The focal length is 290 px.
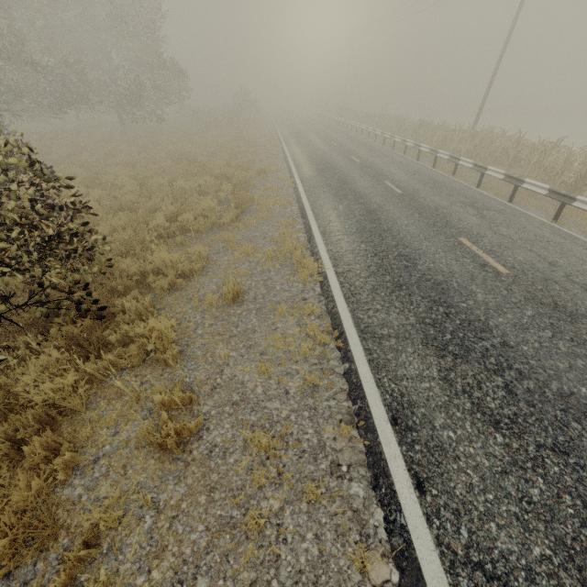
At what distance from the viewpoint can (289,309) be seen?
533 centimetres

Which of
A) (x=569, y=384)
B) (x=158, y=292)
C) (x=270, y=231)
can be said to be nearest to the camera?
(x=569, y=384)

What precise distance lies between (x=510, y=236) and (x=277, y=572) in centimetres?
881

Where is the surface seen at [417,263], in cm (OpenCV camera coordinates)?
(273, -65, 645)

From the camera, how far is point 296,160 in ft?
53.3

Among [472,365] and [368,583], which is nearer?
[368,583]

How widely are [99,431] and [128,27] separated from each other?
2734 centimetres

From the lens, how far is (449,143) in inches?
677

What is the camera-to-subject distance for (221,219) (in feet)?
27.4

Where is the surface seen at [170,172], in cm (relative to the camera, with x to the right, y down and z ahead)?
(-554, -542, 1319)

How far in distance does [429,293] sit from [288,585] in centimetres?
468

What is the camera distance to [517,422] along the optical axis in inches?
132

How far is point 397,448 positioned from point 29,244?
4.98 m

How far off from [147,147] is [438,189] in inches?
715

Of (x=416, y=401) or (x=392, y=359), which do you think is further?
(x=392, y=359)

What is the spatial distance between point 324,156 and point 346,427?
16654 mm

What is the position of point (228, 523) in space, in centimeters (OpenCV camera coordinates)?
(-60, 214, 274)

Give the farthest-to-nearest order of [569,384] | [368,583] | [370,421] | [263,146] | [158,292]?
[263,146]
[158,292]
[569,384]
[370,421]
[368,583]

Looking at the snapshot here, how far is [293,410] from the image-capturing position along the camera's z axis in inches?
146

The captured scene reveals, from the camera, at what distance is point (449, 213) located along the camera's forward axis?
9.16 metres

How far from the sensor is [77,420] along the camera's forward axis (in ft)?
12.0

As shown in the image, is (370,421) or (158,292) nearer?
(370,421)

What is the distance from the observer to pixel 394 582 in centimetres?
239
